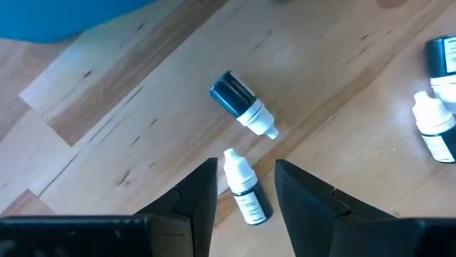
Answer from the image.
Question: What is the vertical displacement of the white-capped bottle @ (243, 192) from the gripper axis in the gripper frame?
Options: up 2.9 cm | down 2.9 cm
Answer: down 2.9 cm

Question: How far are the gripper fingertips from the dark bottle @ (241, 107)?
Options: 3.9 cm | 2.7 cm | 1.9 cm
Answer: 3.9 cm

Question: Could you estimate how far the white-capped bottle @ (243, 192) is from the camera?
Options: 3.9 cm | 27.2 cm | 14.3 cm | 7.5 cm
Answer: 14.3 cm

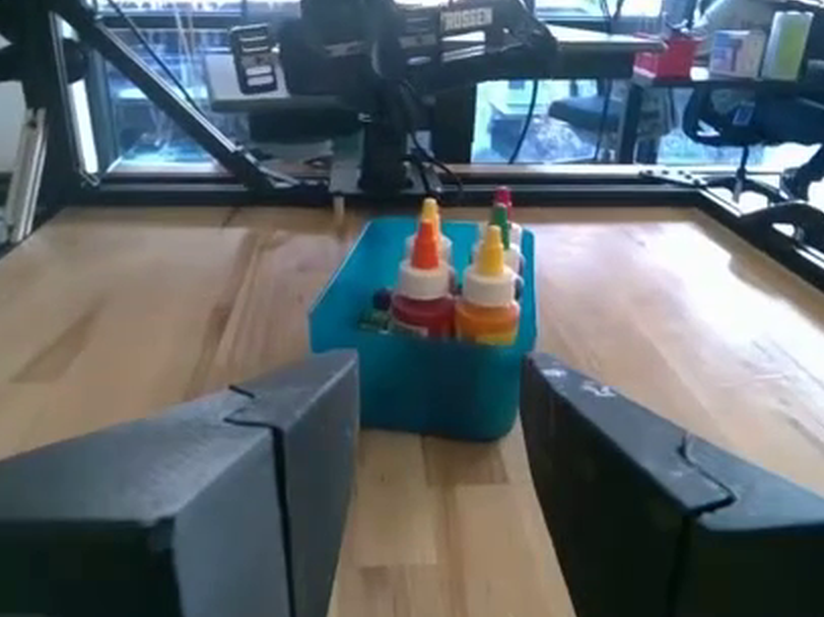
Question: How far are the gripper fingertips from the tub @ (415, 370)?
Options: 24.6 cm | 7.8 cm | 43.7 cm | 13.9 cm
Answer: 24.6 cm

